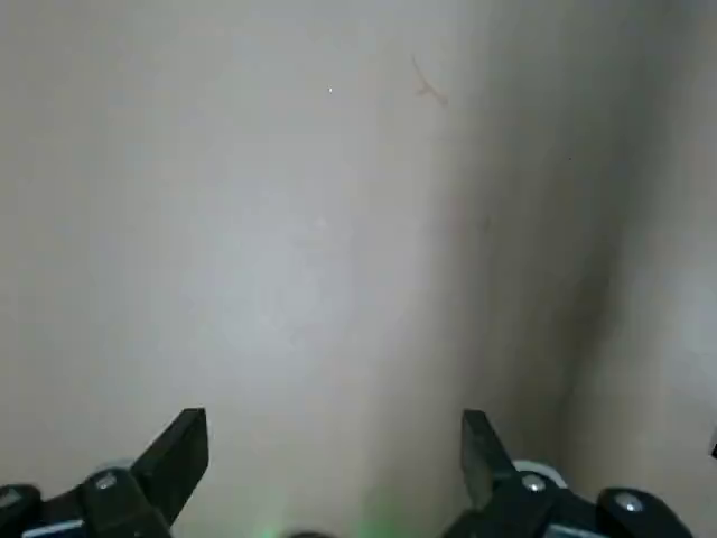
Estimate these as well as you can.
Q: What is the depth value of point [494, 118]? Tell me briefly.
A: It's 22.5 in away.
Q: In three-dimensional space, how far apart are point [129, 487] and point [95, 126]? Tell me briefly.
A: approx 25.1 in
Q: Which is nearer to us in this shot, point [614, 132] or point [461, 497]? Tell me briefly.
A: Looks like point [614, 132].
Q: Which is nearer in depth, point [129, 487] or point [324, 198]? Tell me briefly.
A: Point [129, 487], by the look of it.
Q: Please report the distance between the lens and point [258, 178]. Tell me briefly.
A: 23.5 in or so.
